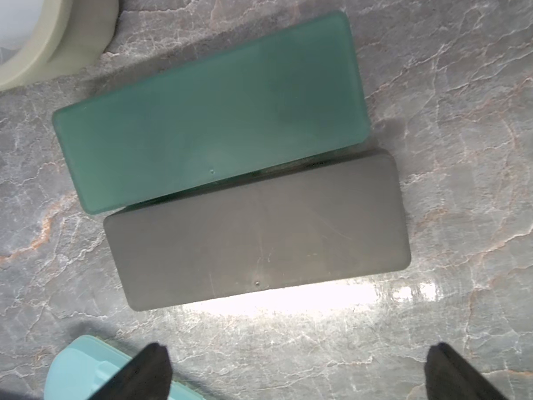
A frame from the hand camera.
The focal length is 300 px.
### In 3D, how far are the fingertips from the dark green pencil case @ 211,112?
I'd put it at 0.132m.

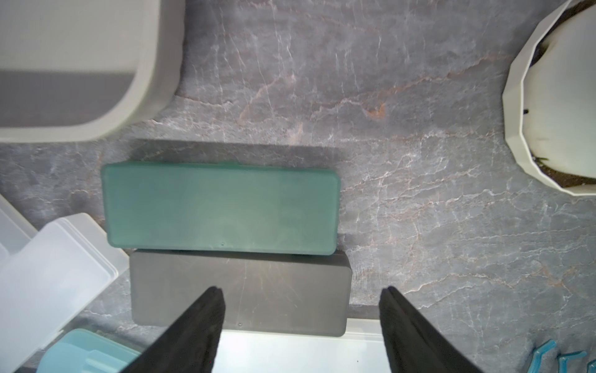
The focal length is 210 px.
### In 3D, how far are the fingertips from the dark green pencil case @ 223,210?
I'd put it at 0.101m.

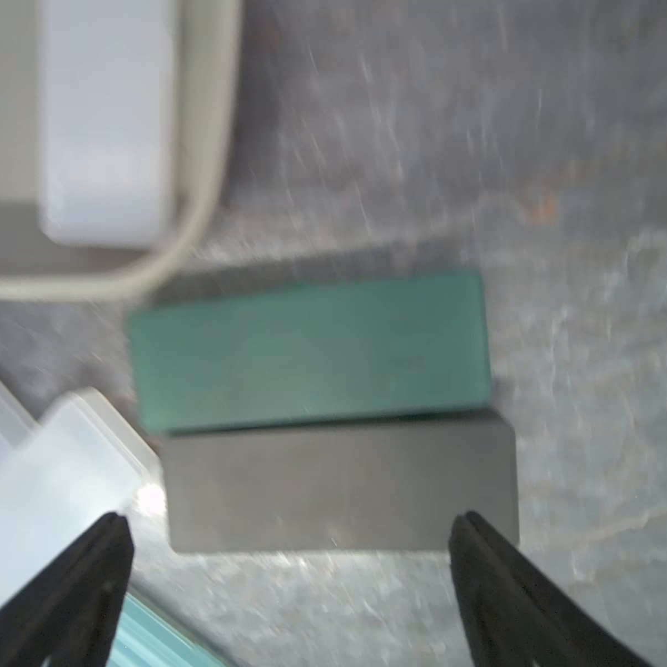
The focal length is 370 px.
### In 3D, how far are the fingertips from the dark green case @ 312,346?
I'd put it at 0.109m.

